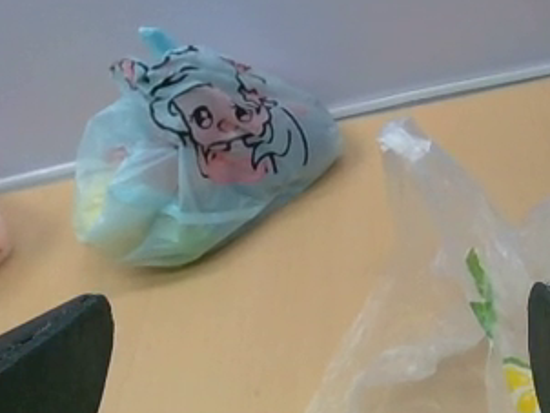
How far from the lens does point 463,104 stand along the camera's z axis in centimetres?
80.9

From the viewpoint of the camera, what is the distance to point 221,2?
81.8cm

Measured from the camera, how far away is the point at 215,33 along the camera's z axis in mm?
846

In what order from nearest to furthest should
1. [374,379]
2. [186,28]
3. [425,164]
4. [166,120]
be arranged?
[425,164]
[374,379]
[166,120]
[186,28]

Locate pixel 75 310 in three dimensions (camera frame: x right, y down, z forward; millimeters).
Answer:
(-36, 19, 135)

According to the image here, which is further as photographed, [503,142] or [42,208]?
[42,208]

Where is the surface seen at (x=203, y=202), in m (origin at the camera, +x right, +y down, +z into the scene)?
(-0.070, -0.003, 0.725)

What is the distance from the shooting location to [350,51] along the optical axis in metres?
0.840

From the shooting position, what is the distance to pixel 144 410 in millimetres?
643

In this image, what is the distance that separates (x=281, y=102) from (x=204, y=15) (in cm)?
16.1

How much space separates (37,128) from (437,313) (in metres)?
0.615

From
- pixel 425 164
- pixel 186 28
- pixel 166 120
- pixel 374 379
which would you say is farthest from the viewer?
pixel 186 28

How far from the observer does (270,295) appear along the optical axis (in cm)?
69.2

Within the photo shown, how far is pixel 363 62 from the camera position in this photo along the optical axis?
847mm

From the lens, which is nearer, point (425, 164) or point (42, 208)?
point (425, 164)

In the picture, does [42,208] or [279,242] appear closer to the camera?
[279,242]

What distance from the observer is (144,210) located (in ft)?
2.345

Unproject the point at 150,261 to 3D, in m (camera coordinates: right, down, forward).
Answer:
(-0.124, 0.055, 0.740)

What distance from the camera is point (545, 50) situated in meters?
0.804

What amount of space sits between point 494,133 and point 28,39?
0.554 m

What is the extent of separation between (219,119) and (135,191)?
4.20 inches

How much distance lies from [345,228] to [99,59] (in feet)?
1.255
